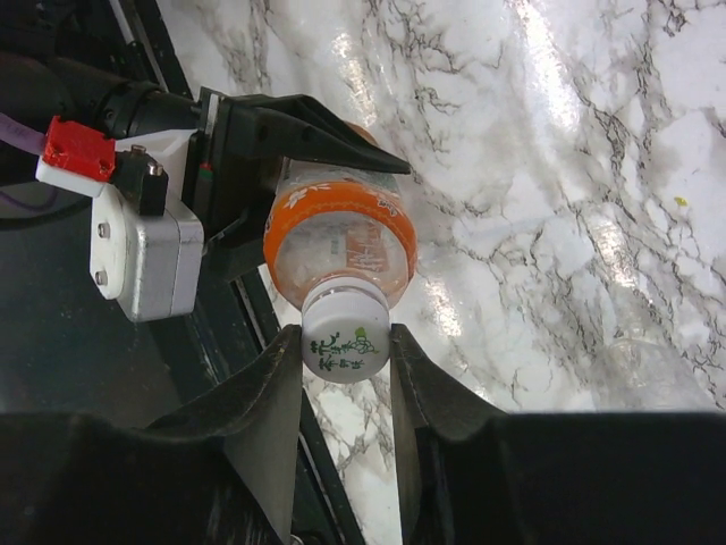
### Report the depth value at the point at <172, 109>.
Estimated at 226 millimetres.

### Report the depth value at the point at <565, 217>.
Estimated at 314 millimetres.

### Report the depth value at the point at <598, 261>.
Estimated at 313 millimetres.

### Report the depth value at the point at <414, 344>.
Estimated at 118 millimetres.

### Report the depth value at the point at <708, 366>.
Estimated at 303 millimetres.

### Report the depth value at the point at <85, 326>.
Estimated at 524 millimetres.

